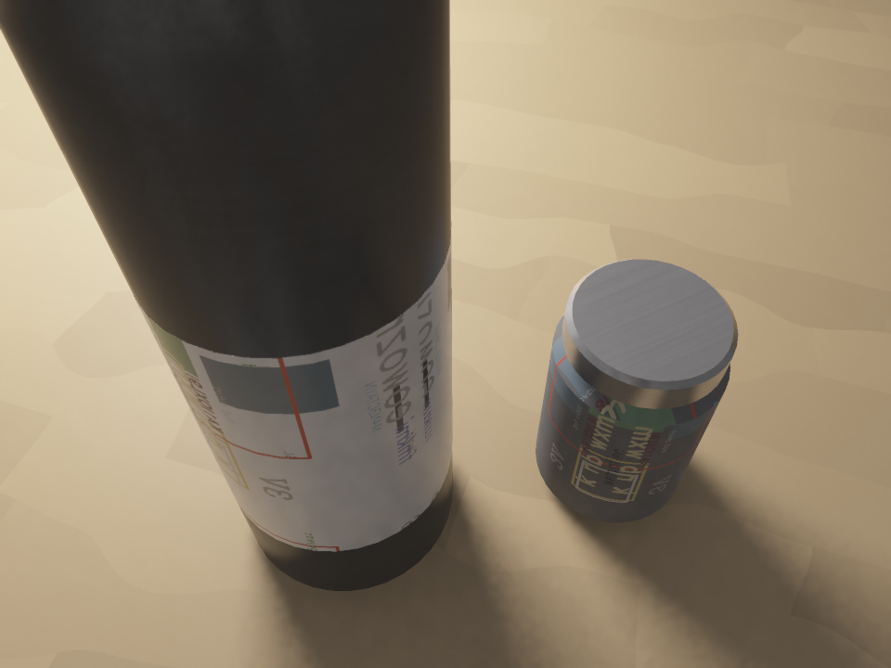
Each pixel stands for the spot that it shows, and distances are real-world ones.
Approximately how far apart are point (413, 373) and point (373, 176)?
0.242 ft

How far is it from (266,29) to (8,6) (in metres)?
0.045

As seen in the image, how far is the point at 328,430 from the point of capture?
0.206 meters

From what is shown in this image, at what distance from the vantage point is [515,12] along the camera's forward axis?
0.579 meters

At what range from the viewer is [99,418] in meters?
0.352

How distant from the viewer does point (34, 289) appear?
1.322 feet

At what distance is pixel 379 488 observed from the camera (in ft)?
0.793

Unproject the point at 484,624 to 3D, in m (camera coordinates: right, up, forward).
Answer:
(0.015, -0.113, 0.291)

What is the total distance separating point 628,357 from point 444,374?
0.201 feet

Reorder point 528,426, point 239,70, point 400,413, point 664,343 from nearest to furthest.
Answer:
point 239,70 → point 400,413 → point 664,343 → point 528,426

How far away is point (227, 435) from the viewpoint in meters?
0.216

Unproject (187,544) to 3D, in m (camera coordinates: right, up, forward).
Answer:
(-0.107, -0.087, 0.313)

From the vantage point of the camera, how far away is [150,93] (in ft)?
0.403

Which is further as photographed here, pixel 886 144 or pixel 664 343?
pixel 886 144

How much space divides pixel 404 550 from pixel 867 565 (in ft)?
0.615

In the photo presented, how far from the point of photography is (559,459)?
0.297 metres

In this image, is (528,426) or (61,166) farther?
(61,166)
